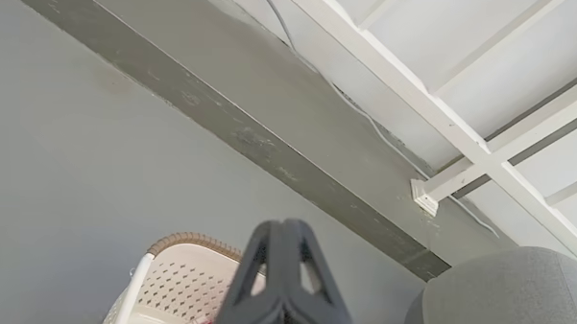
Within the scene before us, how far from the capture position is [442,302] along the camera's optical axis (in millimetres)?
738

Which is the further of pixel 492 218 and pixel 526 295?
pixel 492 218

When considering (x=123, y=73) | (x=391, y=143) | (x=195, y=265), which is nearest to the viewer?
(x=195, y=265)

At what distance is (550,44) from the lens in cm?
108.1

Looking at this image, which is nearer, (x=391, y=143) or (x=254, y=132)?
(x=254, y=132)

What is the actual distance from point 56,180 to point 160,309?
20.7cm

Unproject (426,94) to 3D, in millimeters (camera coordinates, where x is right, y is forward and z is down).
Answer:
(256, 900, -125)

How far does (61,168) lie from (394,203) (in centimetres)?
64.8

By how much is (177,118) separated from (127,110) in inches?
3.59

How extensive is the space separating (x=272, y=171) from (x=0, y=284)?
50.3cm

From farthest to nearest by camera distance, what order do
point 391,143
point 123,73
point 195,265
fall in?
point 391,143
point 123,73
point 195,265

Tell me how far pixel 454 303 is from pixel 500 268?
0.281 ft

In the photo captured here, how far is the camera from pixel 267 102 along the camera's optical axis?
873 mm

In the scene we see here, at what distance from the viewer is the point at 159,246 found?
43.8 centimetres

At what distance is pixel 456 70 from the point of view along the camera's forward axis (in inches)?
34.92

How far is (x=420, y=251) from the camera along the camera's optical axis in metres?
0.975

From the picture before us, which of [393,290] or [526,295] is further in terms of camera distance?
[393,290]

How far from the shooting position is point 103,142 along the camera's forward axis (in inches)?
25.69

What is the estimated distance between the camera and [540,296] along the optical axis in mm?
630

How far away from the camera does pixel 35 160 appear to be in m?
0.564

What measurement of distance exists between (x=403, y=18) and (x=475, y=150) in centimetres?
33.7

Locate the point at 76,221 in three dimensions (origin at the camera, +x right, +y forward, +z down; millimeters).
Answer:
(-259, 553, 72)

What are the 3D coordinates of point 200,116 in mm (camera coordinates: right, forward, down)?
(-152, 808, -79)
